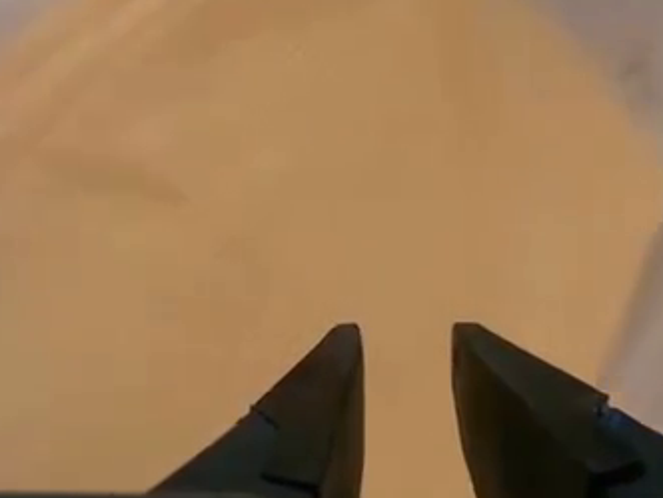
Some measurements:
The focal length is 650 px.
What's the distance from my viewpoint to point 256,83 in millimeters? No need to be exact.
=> 230 millimetres.
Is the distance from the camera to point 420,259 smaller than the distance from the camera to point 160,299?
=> No.
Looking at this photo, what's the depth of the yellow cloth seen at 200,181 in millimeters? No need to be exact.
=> 216 millimetres.
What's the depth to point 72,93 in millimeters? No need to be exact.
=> 202 millimetres.
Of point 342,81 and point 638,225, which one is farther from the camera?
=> Point 638,225.
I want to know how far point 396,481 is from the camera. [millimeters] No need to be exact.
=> 233 millimetres.
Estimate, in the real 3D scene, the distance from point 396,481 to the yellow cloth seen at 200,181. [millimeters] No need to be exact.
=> 127 millimetres.
